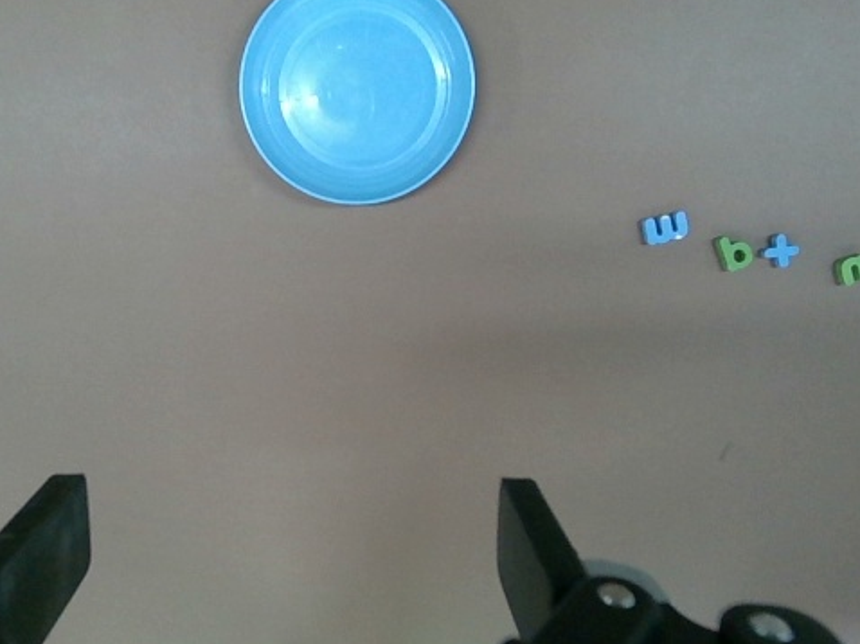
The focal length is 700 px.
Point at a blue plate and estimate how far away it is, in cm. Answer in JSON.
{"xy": [357, 76], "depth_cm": 60.8}
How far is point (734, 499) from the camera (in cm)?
65.5
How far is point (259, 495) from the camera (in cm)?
66.8
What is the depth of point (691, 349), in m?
0.638
